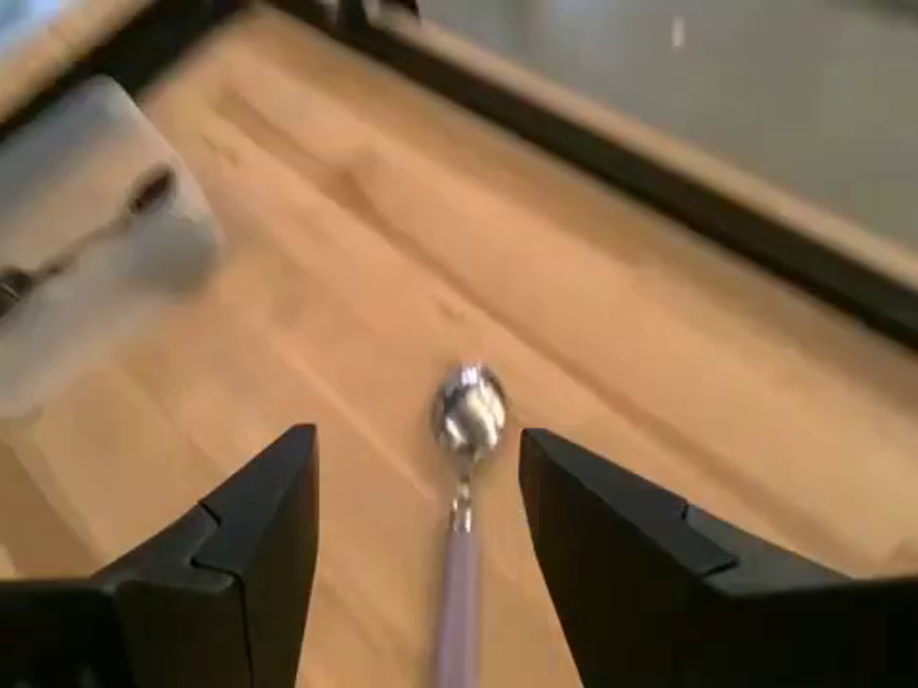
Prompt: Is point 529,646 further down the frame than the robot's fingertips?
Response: yes

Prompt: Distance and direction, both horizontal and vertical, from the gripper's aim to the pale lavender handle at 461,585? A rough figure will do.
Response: 25 mm right; 135 mm down

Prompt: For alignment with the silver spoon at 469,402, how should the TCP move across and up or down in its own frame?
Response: 33 mm right; 75 mm down

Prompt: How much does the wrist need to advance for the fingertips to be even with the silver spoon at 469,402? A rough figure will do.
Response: 172 mm

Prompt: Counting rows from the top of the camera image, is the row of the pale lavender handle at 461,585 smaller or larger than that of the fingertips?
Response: larger

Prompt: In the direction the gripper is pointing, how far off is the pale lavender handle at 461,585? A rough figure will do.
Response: 115 mm

